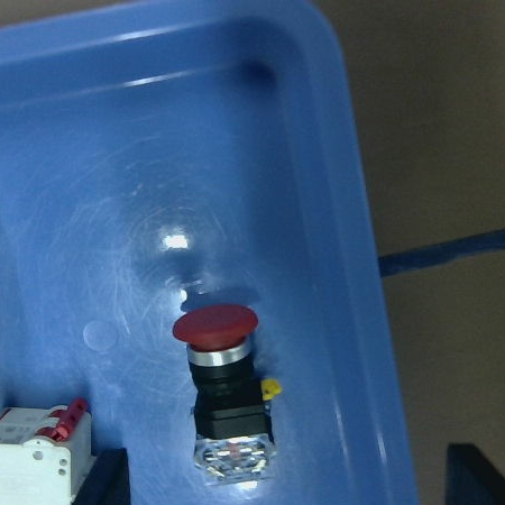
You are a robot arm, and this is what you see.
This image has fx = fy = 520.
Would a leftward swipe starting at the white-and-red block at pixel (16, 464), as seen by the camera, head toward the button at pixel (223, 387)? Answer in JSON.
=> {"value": "no"}
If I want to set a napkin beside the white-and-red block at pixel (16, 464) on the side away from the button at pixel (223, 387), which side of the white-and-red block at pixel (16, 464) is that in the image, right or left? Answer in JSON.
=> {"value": "left"}
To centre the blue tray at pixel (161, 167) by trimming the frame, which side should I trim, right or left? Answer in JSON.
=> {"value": "right"}
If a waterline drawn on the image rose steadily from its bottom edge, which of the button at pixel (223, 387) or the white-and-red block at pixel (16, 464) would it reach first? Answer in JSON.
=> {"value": "the white-and-red block"}
